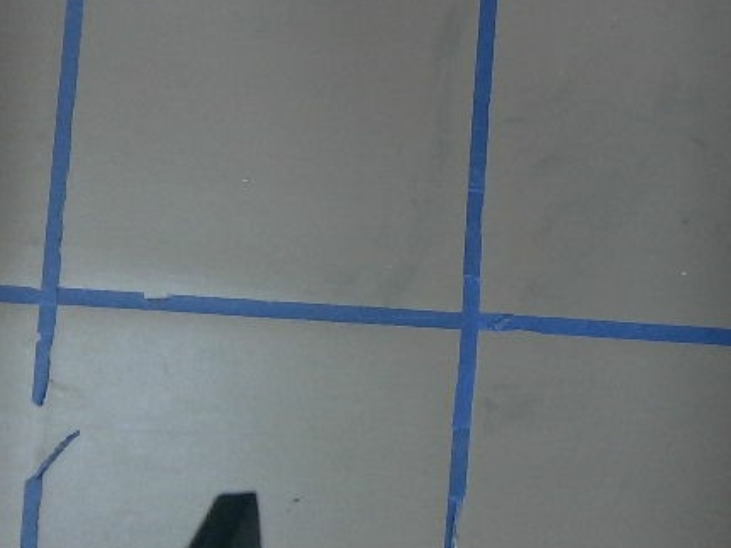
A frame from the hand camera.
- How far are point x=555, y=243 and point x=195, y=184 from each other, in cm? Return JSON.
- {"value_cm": 21.4}
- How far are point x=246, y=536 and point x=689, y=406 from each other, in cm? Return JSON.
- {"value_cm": 38.0}
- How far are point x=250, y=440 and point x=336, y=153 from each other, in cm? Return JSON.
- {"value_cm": 17.5}
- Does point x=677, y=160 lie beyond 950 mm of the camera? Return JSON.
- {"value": false}
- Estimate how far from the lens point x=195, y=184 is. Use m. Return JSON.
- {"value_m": 0.471}
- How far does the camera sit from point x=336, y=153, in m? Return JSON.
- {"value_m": 0.465}
